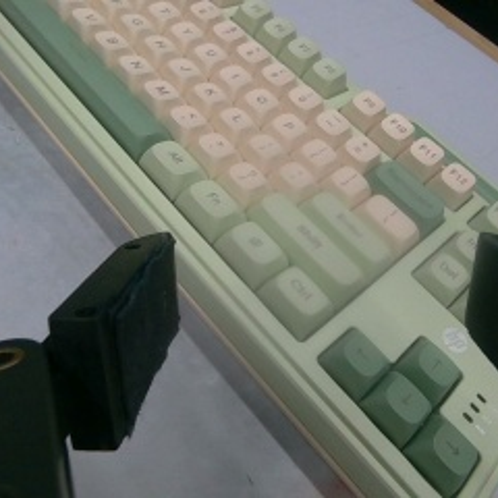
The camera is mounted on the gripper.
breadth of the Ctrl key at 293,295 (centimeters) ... 2.1
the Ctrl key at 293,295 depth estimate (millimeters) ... 152
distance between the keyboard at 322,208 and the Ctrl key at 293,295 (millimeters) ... 43
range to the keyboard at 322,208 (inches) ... 7.0
